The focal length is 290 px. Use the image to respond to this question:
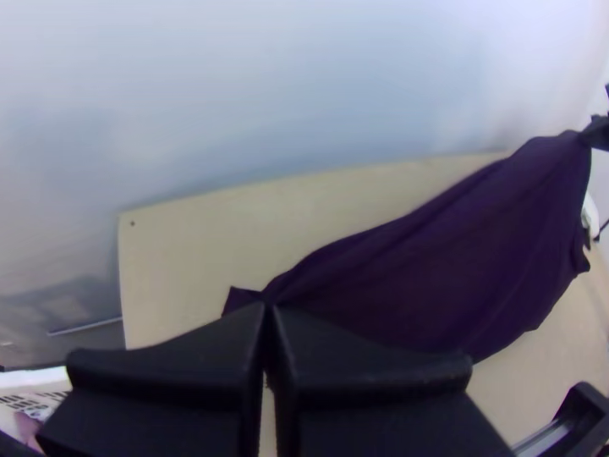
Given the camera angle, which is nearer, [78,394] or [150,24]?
[78,394]

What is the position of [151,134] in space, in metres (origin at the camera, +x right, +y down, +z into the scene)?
(-0.210, -0.134, 0.354)

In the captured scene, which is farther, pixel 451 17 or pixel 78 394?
pixel 451 17

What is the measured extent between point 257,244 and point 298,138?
0.659 feet

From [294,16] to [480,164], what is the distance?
0.548 meters

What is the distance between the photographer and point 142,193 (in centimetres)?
41.9

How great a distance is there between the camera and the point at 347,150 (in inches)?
21.52

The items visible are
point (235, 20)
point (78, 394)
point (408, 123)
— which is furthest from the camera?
point (408, 123)

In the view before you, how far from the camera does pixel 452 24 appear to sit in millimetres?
388

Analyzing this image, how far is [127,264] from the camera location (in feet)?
1.119

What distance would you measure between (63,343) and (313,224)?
2.711 feet

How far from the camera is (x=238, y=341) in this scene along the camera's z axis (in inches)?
2.39

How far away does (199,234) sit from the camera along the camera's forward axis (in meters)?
0.388

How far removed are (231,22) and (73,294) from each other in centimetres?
64.3

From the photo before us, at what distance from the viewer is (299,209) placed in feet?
1.438

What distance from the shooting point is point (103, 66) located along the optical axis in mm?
247

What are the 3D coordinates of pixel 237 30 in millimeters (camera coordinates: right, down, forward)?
(-75, -246, 295)

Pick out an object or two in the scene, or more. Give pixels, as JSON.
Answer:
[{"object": "shirt", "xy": [440, 262]}]
